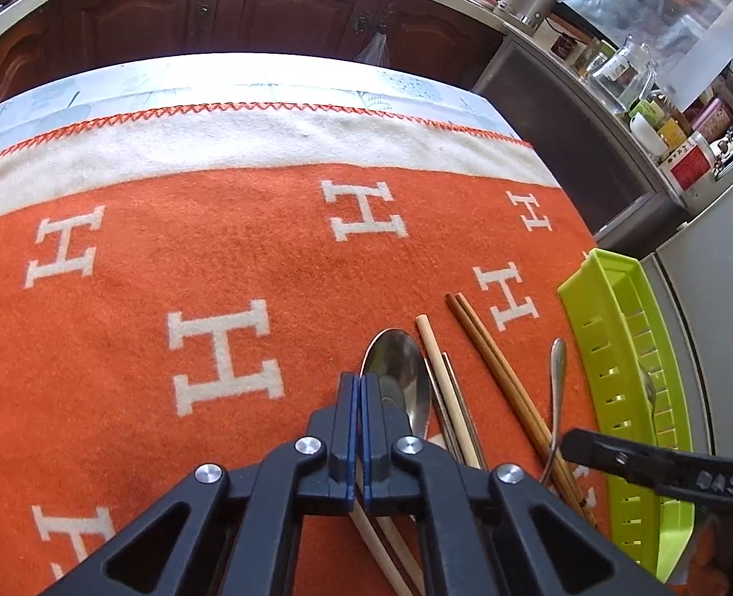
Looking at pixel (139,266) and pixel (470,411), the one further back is pixel (470,411).
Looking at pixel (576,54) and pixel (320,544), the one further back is pixel (576,54).
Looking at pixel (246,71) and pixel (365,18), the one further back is pixel (365,18).
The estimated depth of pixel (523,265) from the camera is 22.4 centimeters.
